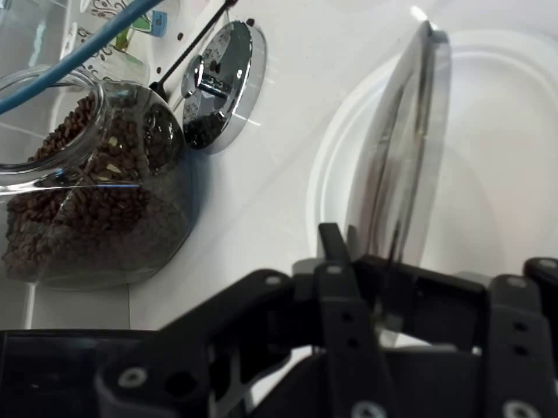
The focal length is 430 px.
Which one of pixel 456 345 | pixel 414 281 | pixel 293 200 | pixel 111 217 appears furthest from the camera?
pixel 111 217

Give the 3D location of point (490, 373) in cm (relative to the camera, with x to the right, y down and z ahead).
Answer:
(3.8, 3.0, 7.9)

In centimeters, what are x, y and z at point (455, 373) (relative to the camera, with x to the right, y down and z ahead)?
(3.4, 3.2, 8.4)

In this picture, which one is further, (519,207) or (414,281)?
(519,207)

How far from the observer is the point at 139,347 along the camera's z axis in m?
0.09

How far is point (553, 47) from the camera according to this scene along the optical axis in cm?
18.7

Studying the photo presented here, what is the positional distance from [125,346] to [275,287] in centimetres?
17.6

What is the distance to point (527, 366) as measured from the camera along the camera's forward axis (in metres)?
0.08

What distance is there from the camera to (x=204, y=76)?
405 mm

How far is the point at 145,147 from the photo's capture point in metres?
0.37

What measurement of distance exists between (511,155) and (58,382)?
247mm

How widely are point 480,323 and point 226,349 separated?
2.49 inches

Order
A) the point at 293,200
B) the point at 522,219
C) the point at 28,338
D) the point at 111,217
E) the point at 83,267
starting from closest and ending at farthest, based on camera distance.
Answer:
1. the point at 522,219
2. the point at 28,338
3. the point at 293,200
4. the point at 111,217
5. the point at 83,267

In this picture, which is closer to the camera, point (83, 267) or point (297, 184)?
point (297, 184)

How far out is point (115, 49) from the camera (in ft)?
2.05

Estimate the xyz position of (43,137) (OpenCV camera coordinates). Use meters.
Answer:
(-0.339, -0.103, 0.599)

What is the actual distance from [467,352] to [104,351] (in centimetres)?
21.7

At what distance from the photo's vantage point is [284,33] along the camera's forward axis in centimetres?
36.5

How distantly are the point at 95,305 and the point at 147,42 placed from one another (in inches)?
17.01

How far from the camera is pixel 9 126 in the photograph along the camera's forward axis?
577 millimetres

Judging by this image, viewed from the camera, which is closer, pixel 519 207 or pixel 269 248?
pixel 519 207

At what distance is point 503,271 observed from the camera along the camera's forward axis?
0.18m

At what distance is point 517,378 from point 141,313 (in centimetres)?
44.4
